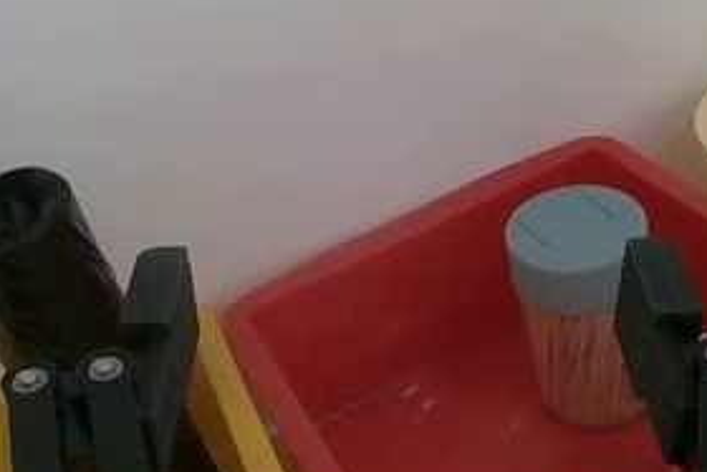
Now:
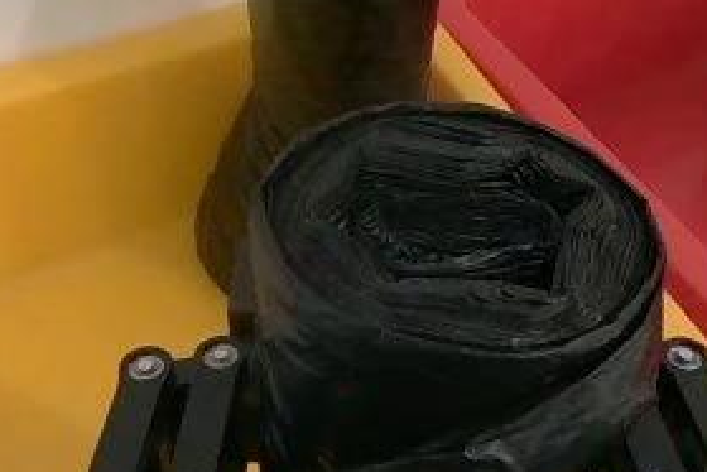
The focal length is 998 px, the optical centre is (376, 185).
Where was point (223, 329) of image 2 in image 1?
out of view
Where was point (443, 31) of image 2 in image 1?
[229, 339]
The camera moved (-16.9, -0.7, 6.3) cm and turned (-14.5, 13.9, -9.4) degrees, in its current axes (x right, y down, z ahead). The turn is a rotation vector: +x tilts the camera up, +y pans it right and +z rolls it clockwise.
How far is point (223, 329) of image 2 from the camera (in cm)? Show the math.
Match in image 1: out of view, so can't triangulate
Depth by eye ≈ 29.7 cm
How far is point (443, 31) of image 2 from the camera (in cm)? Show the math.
Match in image 1: (229, 339)
Lens distortion: small
Without the rotation = (229, 339) rotated by (14.5, -13.9, 9.4) degrees = (-36, 38)
Shift in x = -36 - 443 = -479 px
Pixels from centre = -36 - 376 = -412 px
Depth = (focal length × move right - pixels from centre × move ahead) / shift = (998 × (-16.9) - (-412) × 6.3) / (-479) = (-16866.2 - (-2595.6)) / (-479) = -14270.6 / (-479) = 29.8 cm
